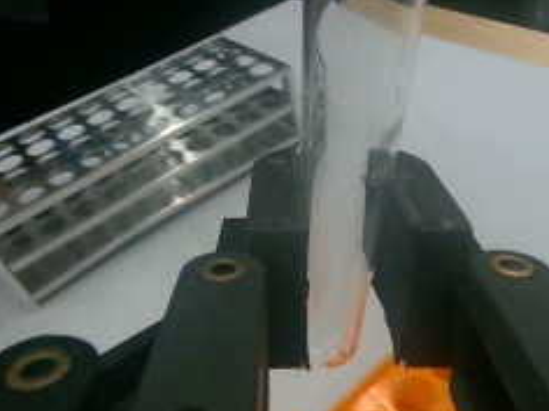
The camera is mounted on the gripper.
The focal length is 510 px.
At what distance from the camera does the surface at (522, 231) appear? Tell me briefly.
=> The surface at (522, 231) sits about 314 mm away.
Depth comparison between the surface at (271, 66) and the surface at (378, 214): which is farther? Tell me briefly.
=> The surface at (271, 66), it's more distant.
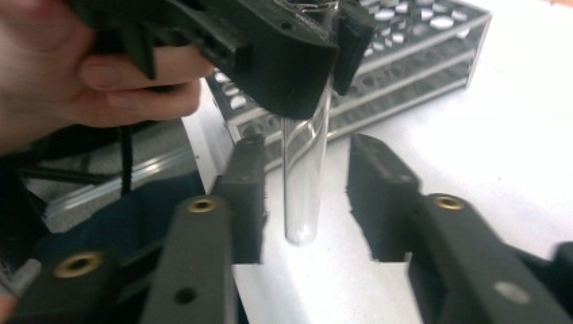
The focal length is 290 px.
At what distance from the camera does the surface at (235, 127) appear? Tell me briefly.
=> The surface at (235, 127) sits about 220 mm away.
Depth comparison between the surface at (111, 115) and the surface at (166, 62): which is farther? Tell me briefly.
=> The surface at (111, 115), it's more distant.
